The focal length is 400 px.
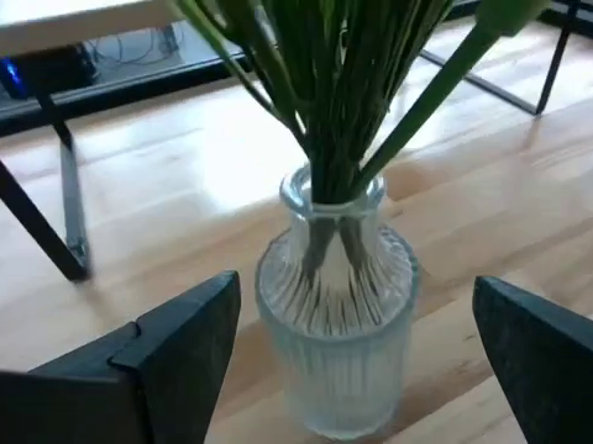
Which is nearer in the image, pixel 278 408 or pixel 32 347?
pixel 278 408

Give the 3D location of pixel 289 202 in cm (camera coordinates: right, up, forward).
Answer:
(-0.2, 0.5, 10.6)

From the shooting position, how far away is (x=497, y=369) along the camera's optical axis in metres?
0.091

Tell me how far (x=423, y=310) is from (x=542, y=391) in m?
0.150

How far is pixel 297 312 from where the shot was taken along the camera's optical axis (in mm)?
121

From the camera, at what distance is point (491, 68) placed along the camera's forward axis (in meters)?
0.430

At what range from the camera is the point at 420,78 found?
42.4cm

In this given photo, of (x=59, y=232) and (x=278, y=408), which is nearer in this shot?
(x=278, y=408)

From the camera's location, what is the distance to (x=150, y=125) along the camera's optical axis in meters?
0.407

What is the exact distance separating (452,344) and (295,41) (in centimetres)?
18.2

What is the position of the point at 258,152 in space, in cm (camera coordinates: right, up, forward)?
(-3.2, 6.1, 35.4)

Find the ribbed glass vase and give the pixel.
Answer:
[336, 315]

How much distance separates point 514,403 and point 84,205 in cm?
32.4

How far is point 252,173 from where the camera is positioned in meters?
0.332

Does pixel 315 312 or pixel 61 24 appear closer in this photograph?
pixel 315 312

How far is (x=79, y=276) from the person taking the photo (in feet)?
0.867

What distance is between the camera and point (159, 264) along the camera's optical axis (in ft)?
0.881

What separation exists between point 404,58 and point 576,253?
0.230 meters
